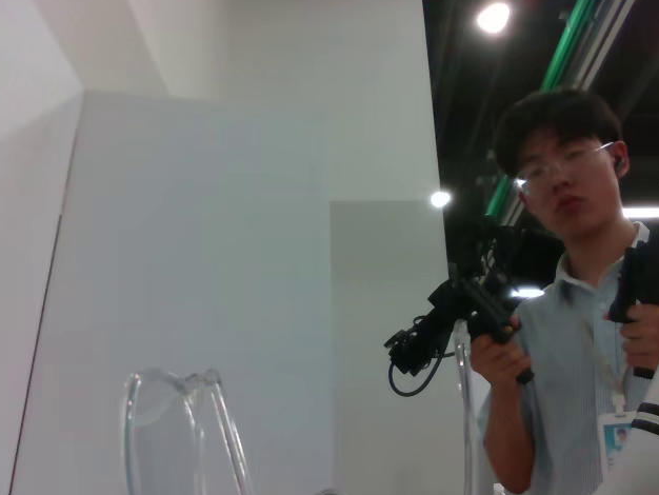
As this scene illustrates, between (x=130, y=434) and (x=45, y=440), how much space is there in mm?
105

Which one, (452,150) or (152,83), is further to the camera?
(452,150)

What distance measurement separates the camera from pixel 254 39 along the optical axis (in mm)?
2536

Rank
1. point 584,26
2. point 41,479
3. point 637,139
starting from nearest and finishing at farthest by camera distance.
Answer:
point 41,479 < point 584,26 < point 637,139

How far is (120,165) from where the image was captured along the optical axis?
97.8 cm

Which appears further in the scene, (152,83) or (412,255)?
(412,255)

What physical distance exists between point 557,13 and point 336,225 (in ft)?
8.945

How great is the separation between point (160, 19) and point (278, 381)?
1.134 m

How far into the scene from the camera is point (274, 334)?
89.4 centimetres

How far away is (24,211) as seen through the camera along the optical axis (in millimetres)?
831

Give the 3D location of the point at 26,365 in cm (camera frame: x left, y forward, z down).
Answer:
(38.7, 82.3, 15.2)

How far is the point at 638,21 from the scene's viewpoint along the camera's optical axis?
3.331 m

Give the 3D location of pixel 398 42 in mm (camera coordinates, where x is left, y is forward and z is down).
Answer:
(-279, 2619, -831)

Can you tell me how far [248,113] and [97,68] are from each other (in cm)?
34.3

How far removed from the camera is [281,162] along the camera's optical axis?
1.017 meters

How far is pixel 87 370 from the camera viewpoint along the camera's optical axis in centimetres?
84.7

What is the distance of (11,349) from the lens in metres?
0.786

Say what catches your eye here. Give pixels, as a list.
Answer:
- person (582, 311)
- clear glasses (181, 424)
